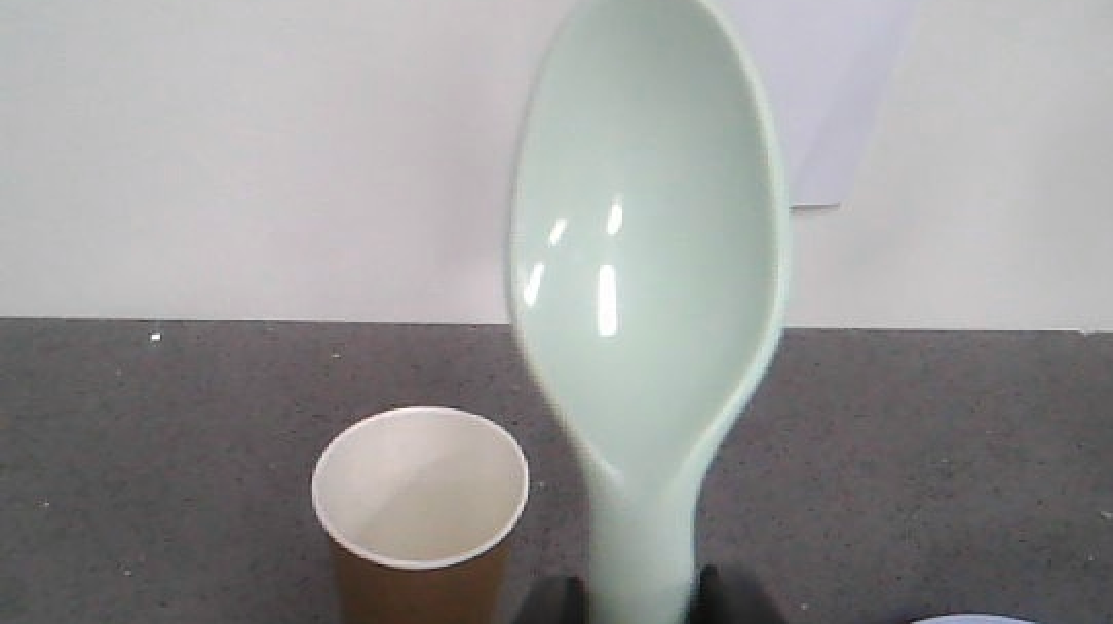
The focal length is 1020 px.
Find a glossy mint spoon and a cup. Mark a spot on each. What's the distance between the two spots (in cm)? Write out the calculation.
Glossy mint spoon: pixel (649, 222), depth ≈ 13.1 cm
Cup: pixel (417, 489), depth ≈ 47.5 cm
Difference across the image ≈ 12.4 cm
Depth difference = 47.5 − 13.1 = 34.4 cm
Distance = √(difference across the image² + depth difference²) = √(12.4² + 34.4²) = 36.6 cm
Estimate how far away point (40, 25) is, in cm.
52.7
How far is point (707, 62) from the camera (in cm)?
13.4
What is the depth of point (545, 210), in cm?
13.2
